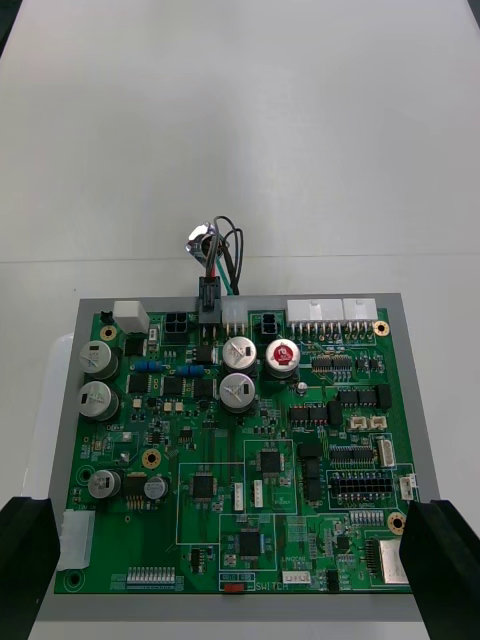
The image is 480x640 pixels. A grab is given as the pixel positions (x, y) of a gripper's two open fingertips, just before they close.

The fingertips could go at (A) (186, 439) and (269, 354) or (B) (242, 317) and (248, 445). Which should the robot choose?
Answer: B

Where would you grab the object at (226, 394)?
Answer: [[230, 433], [245, 327]]

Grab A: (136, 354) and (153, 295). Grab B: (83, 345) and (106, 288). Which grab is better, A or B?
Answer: A

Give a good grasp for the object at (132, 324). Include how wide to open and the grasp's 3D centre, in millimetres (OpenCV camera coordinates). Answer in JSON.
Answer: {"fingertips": [[154, 357], [163, 297]], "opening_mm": 37, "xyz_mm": [-42, 3, 222]}

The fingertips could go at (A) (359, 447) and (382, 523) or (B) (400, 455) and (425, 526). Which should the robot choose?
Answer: A

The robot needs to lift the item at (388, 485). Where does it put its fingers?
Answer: [[356, 452], [368, 518]]

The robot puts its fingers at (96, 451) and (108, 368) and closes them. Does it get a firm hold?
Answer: No

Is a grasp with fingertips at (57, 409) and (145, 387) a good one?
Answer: Yes

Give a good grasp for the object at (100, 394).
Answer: [[45, 414], [158, 390]]

